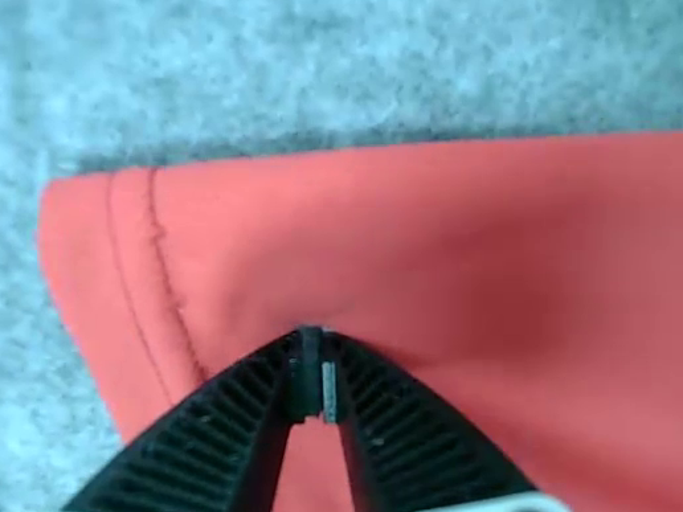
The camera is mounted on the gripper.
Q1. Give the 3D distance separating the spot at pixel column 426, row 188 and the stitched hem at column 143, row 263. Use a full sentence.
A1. The spot at pixel column 426, row 188 and the stitched hem at column 143, row 263 are 51 mm apart.

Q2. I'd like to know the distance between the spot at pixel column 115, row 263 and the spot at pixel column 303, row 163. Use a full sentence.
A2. Between the spot at pixel column 115, row 263 and the spot at pixel column 303, row 163, the distance is 37 mm.

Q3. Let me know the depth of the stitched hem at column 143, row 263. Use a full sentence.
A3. Relative to the camera, the stitched hem at column 143, row 263 sits at a depth of 105 mm.

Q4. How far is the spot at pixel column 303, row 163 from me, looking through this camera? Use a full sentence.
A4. Measured from the camera, the spot at pixel column 303, row 163 is 99 mm away.

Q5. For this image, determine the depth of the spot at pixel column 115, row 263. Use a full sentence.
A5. The spot at pixel column 115, row 263 has a depth from the camera of 105 mm.

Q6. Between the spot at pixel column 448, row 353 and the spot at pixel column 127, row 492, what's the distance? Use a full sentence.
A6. The distance of the spot at pixel column 448, row 353 from the spot at pixel column 127, row 492 is about 63 mm.

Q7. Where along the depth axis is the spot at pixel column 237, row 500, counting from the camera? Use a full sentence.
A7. The spot at pixel column 237, row 500 sits 86 mm from the camera.

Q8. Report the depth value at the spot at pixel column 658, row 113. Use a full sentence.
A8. The distance from the camera to the spot at pixel column 658, row 113 is 100 mm.

